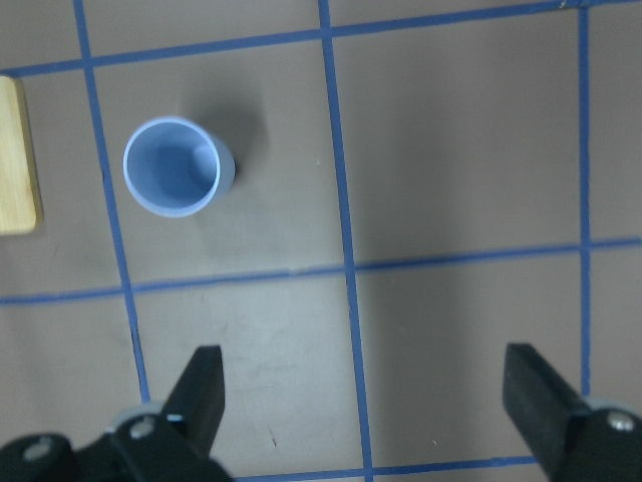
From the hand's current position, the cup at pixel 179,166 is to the left.
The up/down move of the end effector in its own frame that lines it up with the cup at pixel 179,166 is 1.8 inches up.
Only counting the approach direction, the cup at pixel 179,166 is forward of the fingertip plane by 12.7 inches.
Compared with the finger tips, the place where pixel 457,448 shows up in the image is lower.
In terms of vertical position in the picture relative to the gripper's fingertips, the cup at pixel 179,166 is further up.
